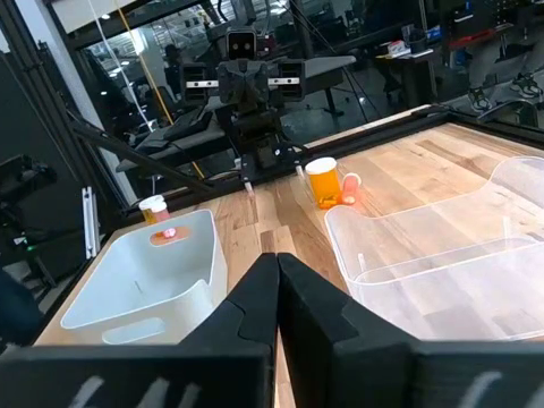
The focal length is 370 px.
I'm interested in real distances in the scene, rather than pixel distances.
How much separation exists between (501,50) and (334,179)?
10.618 feet

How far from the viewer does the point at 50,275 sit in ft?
8.558

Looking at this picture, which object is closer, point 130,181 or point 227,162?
point 130,181

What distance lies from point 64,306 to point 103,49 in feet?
11.534

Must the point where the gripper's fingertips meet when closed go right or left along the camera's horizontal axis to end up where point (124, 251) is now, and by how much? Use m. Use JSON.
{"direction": "left", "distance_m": 0.194}

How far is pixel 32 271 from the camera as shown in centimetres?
274.9

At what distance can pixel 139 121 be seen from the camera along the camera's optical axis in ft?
11.658

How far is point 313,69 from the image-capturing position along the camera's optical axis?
3.715 feet

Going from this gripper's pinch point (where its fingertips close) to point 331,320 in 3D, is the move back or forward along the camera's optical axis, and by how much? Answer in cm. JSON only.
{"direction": "back", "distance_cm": 4.4}

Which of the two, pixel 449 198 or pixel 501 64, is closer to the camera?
pixel 449 198

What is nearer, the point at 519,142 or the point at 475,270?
the point at 475,270

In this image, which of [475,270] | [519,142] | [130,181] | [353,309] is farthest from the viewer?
[130,181]

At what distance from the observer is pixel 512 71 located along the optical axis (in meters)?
3.090

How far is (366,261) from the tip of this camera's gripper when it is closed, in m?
0.323

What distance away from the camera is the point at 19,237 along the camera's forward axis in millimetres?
794

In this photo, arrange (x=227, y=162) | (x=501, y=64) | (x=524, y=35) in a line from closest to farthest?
(x=227, y=162) → (x=524, y=35) → (x=501, y=64)

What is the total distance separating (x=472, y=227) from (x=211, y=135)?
33.38 inches

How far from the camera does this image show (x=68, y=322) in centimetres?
33.8

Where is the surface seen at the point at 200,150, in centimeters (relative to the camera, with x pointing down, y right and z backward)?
(-16.2, -21.9, -109.7)

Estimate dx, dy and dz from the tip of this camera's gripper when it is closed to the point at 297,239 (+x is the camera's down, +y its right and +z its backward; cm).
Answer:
(3.0, 3.0, -39.1)

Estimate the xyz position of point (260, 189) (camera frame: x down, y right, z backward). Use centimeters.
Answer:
(-2.8, -2.5, -72.2)

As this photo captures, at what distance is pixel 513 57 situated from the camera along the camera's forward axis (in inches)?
119.06

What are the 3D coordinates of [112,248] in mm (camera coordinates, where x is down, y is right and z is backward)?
(56, -200, -446)

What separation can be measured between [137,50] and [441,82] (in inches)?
112.39

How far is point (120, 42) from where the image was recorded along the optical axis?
10.937ft

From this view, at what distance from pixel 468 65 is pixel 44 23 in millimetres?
3588

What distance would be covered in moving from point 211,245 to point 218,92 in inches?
9.47
